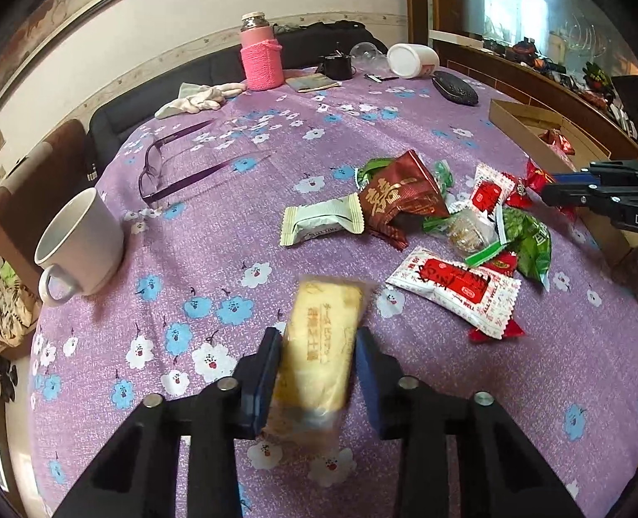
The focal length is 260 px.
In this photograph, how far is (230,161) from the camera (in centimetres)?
25.4

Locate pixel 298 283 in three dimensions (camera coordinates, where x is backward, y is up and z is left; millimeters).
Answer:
(-152, -15, 12)

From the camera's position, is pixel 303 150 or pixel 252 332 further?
pixel 303 150

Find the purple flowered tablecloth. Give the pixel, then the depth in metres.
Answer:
(220, 246), 0.177 metres

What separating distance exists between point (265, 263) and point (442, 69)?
2.439 ft

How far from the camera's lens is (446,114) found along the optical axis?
29.7 centimetres

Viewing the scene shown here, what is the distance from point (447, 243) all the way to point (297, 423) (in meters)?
0.145

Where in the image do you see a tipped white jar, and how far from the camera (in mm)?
[412, 60], 387 mm

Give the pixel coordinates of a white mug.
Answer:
[81,241]

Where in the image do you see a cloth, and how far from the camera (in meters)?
[199, 98], 0.401 meters

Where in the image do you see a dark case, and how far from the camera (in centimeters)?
(453, 87), 31.4 centimeters

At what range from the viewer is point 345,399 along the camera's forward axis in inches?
4.13

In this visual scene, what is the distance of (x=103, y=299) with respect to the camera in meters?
0.156

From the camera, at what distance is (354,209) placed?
0.165m

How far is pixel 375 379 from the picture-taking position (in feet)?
0.262

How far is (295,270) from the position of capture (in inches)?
6.23

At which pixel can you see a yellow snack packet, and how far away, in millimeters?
(319,345), 117 millimeters

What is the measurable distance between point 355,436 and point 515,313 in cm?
11.8

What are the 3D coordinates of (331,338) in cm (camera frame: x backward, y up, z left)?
(-11.8, -3.8, -0.6)

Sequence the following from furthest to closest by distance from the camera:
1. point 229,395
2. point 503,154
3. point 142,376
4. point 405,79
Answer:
point 405,79
point 503,154
point 142,376
point 229,395

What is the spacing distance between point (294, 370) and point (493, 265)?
0.417ft

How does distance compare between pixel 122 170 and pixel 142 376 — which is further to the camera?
pixel 122 170

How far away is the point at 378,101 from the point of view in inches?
12.85
